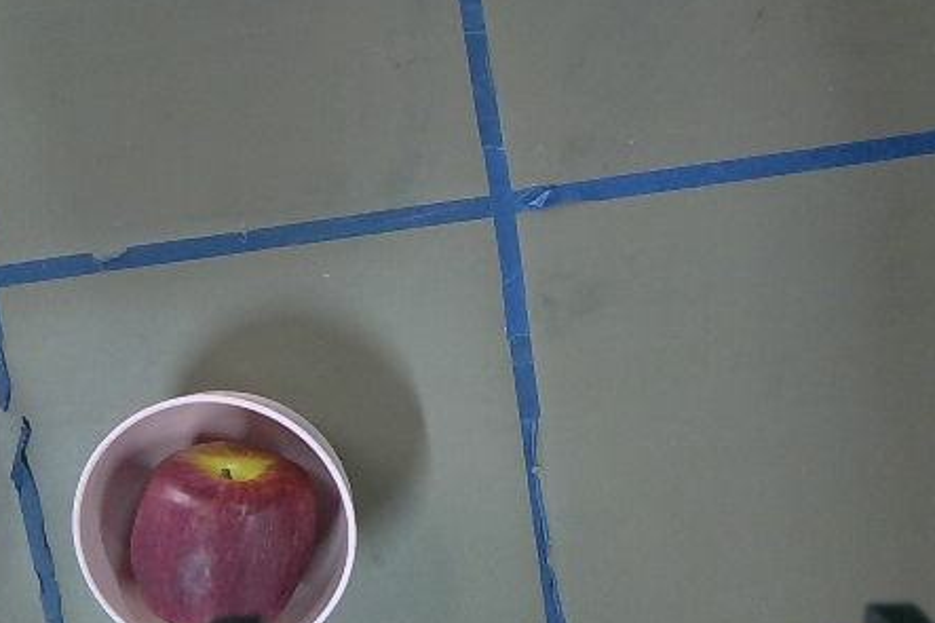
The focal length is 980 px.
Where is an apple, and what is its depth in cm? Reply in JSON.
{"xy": [224, 520], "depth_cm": 40.5}
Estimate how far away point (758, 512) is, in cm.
46.1
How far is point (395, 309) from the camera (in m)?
0.451
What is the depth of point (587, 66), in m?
0.431
